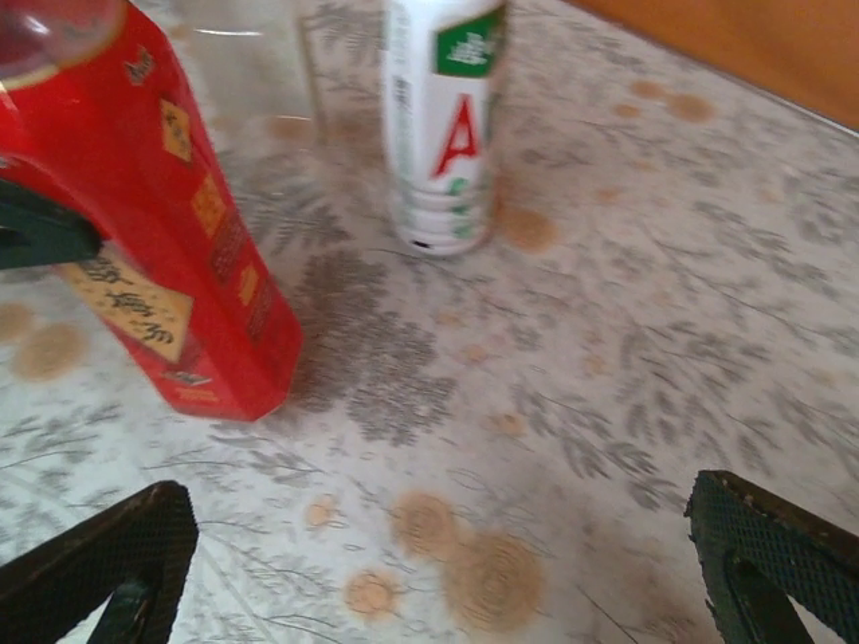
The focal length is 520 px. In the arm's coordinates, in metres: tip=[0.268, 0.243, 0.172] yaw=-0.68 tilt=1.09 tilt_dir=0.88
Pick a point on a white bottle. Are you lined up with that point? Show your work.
White bottle: at (443, 66)
Going straight down, the gripper lands at: (437, 614)
Error right in the picture ~ 0.005 m
Error up in the picture ~ 0.201 m
Picture right, in the arm's axes = (cos(yaw), sin(yaw)) = (cos(-0.68), sin(-0.68)) = (0.778, -0.629)
Picture up, in the arm's axes = (-sin(yaw), cos(yaw)) = (0.629, 0.778)
Move = error right * picture right + error up * picture up = 0.005 * (0.778, -0.629) + 0.201 * (0.629, 0.778) = (0.130, 0.153) m
Goal = tip + move = (0.268, 0.243) + (0.130, 0.153) = (0.398, 0.396) m
Length of the move = sqrt(0.130**2 + 0.153**2) = 0.201 m
Lined up (within 0.02 m)? 0.201 >= 0.02, so no
